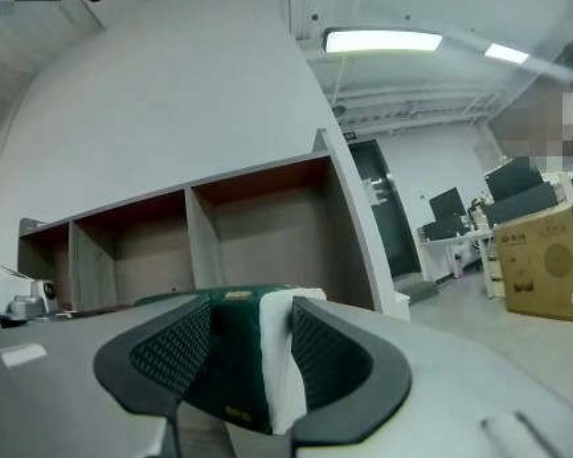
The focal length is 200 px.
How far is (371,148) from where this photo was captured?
131.52 inches

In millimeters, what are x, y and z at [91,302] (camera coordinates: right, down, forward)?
(-423, 184, 316)

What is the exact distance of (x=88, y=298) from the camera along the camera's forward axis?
1.007 feet

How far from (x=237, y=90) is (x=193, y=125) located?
0.169m

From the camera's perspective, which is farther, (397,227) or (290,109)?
(397,227)

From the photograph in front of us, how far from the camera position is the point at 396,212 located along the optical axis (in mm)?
3188

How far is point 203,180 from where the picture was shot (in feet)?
1.003

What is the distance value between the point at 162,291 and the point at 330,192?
1.421 feet

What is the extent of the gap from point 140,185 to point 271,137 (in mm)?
378

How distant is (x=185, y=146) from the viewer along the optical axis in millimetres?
458

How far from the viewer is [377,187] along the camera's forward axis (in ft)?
10.666

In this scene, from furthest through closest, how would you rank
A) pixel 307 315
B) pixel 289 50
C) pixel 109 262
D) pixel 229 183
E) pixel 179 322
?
pixel 289 50 → pixel 109 262 → pixel 229 183 → pixel 307 315 → pixel 179 322

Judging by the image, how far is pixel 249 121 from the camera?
0.473m

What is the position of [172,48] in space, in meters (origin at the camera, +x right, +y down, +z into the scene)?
(-0.444, -0.732, 0.528)

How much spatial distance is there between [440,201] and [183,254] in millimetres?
3257

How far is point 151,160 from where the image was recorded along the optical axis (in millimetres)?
451

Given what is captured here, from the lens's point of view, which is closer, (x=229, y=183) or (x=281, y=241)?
(x=229, y=183)
